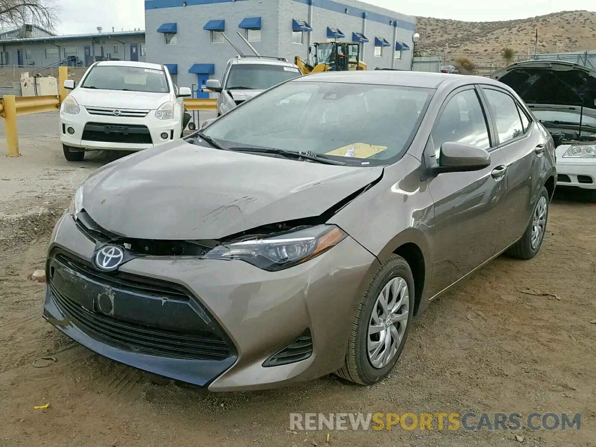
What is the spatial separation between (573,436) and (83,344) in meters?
2.34

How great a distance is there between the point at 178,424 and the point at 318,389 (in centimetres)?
73

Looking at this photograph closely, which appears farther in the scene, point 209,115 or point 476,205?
point 209,115

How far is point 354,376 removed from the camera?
2826mm

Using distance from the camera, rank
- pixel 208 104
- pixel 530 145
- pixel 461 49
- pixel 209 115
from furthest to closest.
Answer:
pixel 461 49, pixel 209 115, pixel 208 104, pixel 530 145

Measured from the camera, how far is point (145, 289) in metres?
2.46

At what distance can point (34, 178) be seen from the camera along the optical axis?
7805 mm

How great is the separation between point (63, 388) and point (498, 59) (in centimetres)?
7314

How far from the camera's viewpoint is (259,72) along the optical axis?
12.9 meters

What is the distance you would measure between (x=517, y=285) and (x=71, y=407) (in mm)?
3490

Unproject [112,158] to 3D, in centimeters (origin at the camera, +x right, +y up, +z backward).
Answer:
(-334, 117, -1023)

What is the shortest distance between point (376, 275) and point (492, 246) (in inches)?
67.7

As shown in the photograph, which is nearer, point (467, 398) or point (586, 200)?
point (467, 398)

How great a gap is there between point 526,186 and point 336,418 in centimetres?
274

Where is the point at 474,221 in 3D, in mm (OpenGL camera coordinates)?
(1137, 16, -3674)

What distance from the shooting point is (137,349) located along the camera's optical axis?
8.38ft

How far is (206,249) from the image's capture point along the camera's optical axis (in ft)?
8.13

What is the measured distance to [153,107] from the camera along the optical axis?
9.12 m

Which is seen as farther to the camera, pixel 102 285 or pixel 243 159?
pixel 243 159

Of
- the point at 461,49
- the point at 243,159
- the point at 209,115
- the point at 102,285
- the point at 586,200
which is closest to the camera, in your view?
the point at 102,285

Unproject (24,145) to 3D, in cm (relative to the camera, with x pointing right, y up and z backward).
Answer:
(-542, 155, -1128)

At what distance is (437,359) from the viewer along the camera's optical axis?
11.0 ft

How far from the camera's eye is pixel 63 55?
176 feet
